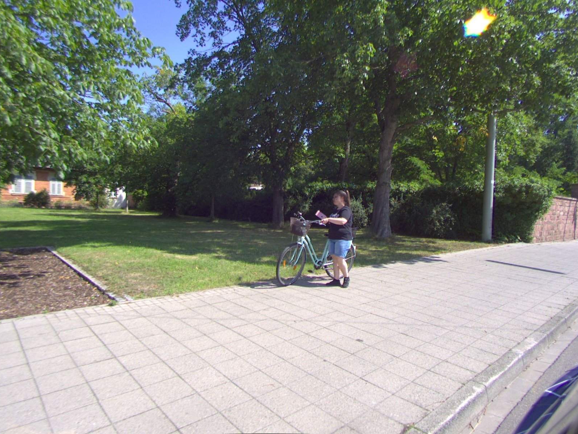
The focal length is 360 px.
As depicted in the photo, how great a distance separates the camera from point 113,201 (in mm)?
47312

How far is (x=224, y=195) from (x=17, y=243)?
1755 cm

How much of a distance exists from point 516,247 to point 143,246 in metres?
12.1

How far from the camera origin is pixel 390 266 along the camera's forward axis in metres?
8.00

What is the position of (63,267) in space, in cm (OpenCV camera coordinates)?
(-408, 87, 625)

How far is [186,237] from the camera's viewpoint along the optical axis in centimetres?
1177

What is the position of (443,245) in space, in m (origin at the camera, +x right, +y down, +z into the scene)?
(5.23, 0.92, 12.52)

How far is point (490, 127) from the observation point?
14435 millimetres

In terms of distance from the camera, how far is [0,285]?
5.24m

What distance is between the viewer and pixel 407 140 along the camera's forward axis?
2961 centimetres

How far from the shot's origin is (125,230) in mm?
13715

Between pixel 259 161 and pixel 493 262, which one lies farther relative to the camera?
pixel 259 161

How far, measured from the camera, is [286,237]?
5689 mm

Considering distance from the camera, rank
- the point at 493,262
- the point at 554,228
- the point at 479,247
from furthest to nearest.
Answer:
the point at 554,228 > the point at 479,247 > the point at 493,262

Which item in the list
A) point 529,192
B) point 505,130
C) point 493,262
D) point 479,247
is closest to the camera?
point 493,262

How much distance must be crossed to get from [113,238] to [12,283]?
17.5 ft

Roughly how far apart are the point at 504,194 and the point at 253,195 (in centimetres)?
1484

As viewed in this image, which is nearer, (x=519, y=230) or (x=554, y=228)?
(x=519, y=230)

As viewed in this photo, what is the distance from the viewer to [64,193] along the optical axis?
4284 cm

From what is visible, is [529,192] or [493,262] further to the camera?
[529,192]

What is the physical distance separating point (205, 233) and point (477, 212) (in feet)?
36.9

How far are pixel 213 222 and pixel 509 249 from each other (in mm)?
15092

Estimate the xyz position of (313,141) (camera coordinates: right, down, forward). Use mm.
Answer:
(1504, -4600, 22885)
